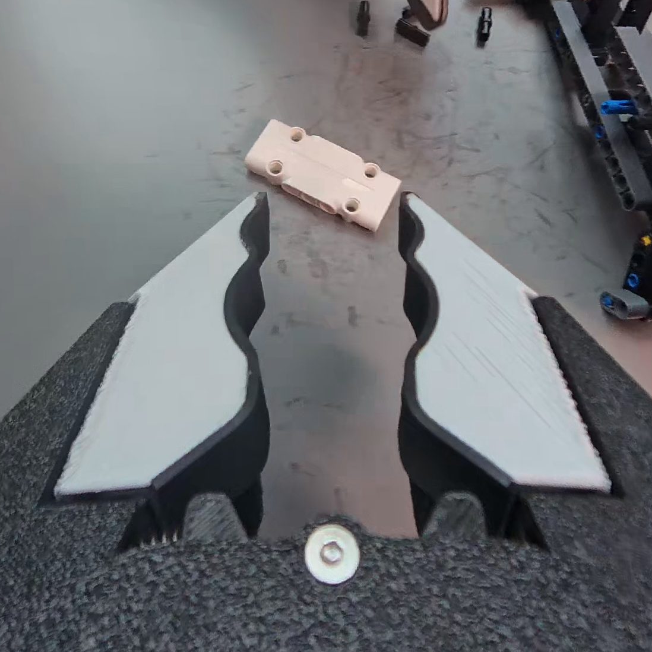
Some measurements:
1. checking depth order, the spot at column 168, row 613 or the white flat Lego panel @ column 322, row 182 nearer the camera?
It looks like the spot at column 168, row 613 is nearer.
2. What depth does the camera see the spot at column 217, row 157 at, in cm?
Roughly 18.0 centimeters from the viewpoint.
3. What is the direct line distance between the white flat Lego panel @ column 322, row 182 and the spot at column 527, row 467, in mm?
Straight line: 131 millimeters.
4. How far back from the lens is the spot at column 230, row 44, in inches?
Roughly 7.4 inches from the viewpoint.
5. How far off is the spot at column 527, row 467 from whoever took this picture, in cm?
Roughly 6.8 centimeters from the viewpoint.
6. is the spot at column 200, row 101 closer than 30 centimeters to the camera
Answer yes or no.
yes
